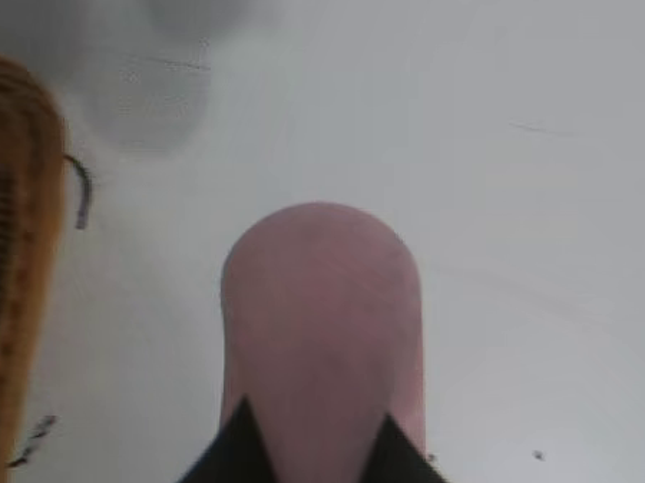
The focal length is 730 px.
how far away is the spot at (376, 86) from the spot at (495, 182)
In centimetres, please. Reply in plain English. roughly 6.9cm
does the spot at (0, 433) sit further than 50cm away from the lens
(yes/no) no
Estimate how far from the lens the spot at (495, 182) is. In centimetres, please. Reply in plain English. It's roughly 33.3cm from the lens.
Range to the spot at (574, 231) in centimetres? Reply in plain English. The spot at (574, 231) sits about 33.3cm away.
